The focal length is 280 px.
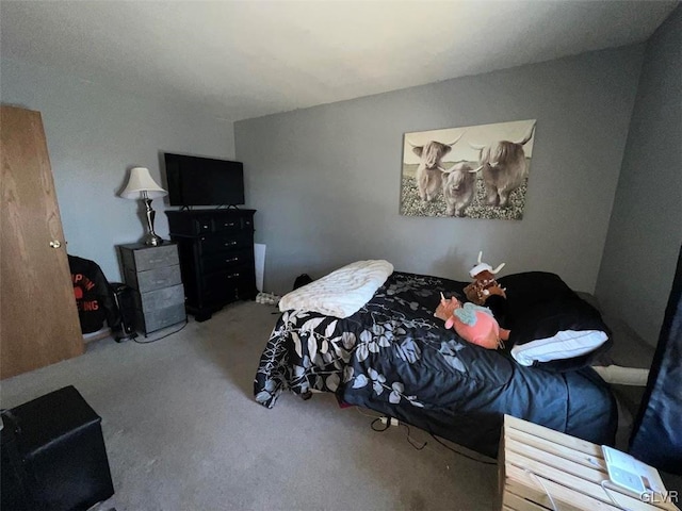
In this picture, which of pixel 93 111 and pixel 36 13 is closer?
pixel 36 13

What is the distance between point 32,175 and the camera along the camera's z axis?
2.00 metres

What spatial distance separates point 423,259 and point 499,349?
1324 mm

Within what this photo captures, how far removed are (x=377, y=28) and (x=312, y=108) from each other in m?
1.52

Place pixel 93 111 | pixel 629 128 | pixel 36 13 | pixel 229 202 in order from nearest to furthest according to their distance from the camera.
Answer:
1. pixel 36 13
2. pixel 629 128
3. pixel 93 111
4. pixel 229 202

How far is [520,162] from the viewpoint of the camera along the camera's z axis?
83.0 inches

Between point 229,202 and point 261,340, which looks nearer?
point 261,340

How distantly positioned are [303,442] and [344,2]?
2336mm

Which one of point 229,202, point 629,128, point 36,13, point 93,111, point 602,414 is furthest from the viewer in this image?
point 229,202

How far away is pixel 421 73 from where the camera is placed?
2.19 m

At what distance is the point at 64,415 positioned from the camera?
1127 mm

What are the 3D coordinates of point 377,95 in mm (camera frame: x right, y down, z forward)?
(350, -1525, 2621)

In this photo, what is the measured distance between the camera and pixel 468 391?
1298 millimetres

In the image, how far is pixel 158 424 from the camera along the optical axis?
1639 millimetres

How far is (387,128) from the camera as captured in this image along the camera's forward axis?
8.59ft

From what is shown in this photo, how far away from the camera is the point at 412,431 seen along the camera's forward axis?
162cm

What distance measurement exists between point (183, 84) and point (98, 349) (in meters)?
2.46

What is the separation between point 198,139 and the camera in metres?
3.30

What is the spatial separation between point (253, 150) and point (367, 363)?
10.1 ft

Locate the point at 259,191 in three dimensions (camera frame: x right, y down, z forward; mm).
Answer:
(-1050, -830, 3551)

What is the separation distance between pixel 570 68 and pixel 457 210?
3.84 ft

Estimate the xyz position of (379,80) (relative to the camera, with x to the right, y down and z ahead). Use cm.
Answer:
(33, -148, 232)

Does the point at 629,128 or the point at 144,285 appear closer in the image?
the point at 629,128
